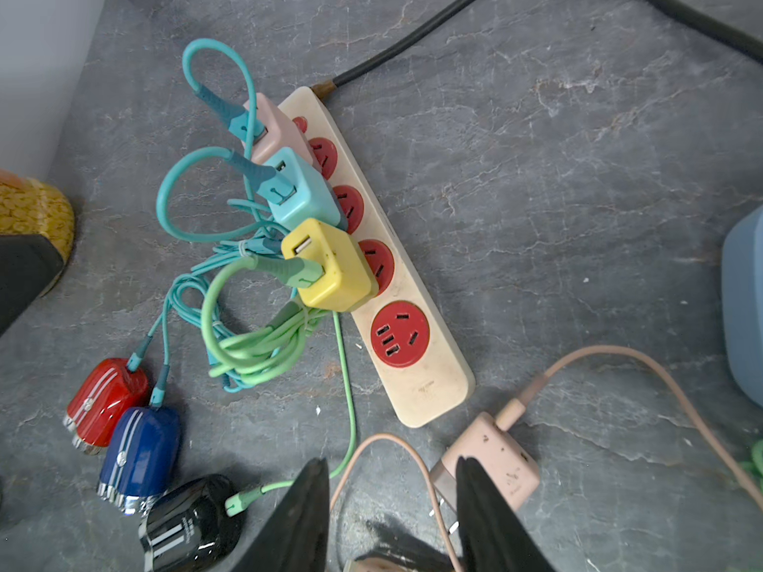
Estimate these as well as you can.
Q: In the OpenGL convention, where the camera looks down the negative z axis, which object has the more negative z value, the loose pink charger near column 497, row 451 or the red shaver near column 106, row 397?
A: the red shaver
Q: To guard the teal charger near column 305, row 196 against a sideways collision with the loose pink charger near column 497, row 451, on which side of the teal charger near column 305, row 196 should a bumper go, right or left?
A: right
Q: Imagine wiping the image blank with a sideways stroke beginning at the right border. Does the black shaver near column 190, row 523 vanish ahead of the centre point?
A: no
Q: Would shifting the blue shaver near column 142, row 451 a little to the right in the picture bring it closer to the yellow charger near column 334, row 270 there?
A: yes
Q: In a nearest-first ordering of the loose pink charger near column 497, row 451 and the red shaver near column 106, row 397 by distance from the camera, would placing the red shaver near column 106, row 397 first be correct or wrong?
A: wrong
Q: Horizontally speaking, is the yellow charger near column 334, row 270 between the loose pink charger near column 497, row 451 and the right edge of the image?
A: no
